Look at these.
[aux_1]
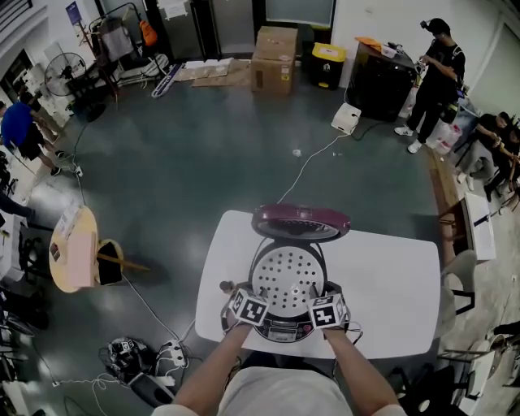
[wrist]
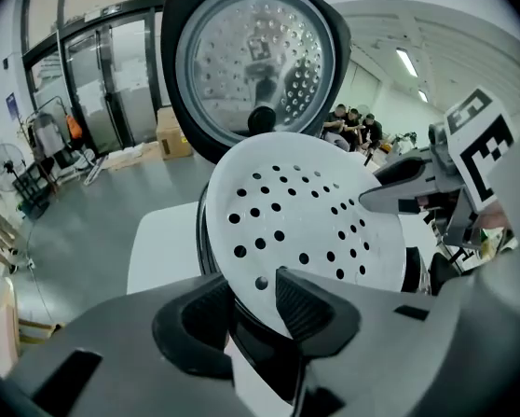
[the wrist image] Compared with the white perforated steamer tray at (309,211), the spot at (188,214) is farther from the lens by 24.8 cm.
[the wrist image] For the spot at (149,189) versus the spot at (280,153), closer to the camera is the spot at (280,153).
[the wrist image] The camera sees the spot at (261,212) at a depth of 13.4 cm.
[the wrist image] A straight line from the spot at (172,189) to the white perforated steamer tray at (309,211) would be 178.5 cm long.
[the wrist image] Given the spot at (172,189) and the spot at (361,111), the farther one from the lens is the spot at (361,111).
